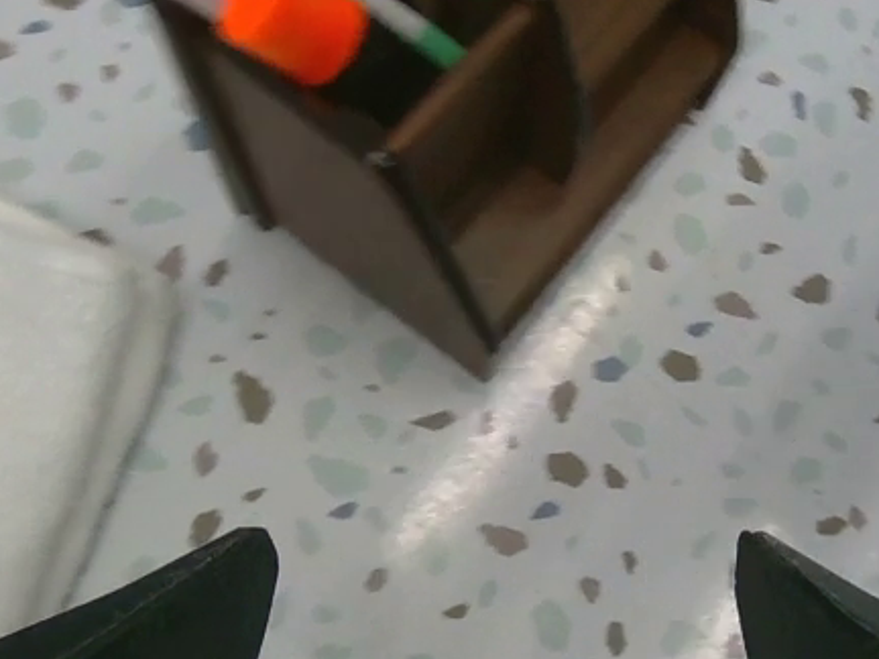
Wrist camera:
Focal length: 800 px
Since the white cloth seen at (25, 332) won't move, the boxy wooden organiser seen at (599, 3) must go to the left in the image to meet it.
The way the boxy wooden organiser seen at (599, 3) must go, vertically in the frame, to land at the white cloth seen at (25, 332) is down.
